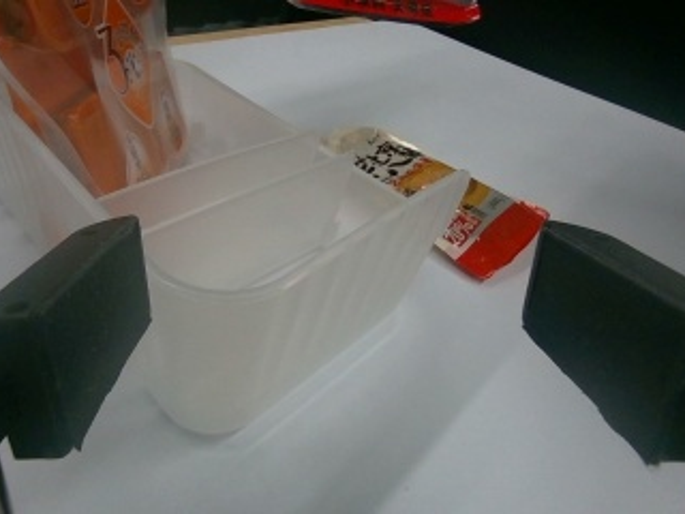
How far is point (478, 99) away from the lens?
50.6 centimetres

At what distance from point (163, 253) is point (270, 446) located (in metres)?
0.084

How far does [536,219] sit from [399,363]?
0.496 feet

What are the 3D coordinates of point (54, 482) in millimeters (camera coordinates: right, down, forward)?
(-97, 76, 149)

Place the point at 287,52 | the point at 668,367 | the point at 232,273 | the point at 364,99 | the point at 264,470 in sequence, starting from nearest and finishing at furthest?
1. the point at 668,367
2. the point at 264,470
3. the point at 232,273
4. the point at 364,99
5. the point at 287,52

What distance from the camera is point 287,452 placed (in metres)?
0.175

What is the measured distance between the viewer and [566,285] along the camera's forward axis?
0.083 metres

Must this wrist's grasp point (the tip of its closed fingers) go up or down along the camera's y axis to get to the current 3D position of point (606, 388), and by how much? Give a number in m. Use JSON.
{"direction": "down", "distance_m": 0.026}

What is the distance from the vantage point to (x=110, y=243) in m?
0.078

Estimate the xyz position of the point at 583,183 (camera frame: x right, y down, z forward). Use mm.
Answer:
(201, -62, 406)

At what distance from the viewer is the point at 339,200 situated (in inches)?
9.66

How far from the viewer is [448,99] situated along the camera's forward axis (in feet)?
1.604

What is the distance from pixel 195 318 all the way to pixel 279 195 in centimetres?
10.1

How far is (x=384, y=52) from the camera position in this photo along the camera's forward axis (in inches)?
22.28

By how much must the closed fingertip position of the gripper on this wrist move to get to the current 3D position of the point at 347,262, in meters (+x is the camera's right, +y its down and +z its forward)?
(0.005, 0.006, 0.030)

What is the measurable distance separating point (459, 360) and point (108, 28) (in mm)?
218

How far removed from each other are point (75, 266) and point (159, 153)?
0.613 ft

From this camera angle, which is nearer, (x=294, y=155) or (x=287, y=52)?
(x=294, y=155)

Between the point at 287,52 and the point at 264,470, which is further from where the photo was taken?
the point at 287,52

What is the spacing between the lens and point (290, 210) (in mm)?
217

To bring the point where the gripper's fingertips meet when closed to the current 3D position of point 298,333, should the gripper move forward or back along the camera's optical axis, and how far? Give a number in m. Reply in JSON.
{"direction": "forward", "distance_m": 0.041}

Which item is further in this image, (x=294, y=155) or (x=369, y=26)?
(x=369, y=26)

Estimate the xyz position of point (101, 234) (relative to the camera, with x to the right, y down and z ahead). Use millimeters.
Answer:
(-44, -4, 81)

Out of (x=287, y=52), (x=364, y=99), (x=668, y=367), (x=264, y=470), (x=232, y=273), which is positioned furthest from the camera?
(x=287, y=52)

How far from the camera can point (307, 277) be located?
0.396 ft

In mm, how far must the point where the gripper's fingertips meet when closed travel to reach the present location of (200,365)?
56

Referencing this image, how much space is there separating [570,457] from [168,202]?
20.0 cm
